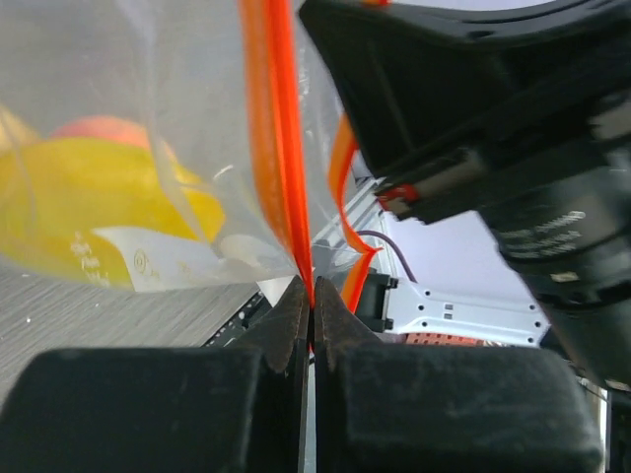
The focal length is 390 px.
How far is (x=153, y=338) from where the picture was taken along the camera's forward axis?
1.207ft

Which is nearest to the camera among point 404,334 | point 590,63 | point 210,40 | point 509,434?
point 509,434

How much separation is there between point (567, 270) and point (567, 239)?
13mm

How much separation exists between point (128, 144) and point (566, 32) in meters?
0.315

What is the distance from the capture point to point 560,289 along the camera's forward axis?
14.3cm

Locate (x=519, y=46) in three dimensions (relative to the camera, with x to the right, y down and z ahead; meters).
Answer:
(0.059, -0.055, 0.110)

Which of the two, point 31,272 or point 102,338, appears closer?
point 31,272

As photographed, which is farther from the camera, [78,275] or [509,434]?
[78,275]

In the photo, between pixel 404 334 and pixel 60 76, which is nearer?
pixel 60 76

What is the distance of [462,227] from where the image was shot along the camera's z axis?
2.329 ft

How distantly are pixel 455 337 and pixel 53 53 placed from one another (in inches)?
18.05

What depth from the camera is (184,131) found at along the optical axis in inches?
15.21

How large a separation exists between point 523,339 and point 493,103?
359mm

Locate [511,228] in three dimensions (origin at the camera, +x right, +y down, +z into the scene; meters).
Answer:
(0.071, -0.004, 0.140)

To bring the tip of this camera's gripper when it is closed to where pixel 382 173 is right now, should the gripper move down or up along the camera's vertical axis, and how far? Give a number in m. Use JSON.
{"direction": "up", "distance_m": 0.044}

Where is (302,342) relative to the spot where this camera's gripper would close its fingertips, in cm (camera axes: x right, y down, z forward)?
(-0.1, 0.6, -6.5)

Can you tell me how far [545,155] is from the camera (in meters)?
0.110

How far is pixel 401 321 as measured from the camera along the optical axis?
436 mm

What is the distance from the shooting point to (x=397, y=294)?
44.7cm

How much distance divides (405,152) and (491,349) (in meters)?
0.130

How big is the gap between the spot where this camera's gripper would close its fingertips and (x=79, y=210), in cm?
23.3

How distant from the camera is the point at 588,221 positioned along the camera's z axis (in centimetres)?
12.6

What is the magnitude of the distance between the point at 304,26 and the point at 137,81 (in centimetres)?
24.4

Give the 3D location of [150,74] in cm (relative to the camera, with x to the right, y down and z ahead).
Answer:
(-15.4, -15.3, 35.7)

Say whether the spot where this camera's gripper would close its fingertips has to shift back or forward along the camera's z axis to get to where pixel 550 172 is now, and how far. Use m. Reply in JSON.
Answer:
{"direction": "back", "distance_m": 0.038}

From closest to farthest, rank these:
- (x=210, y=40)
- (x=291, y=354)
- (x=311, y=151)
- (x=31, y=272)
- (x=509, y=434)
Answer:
(x=509, y=434) → (x=291, y=354) → (x=31, y=272) → (x=210, y=40) → (x=311, y=151)

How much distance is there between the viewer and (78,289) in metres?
0.311
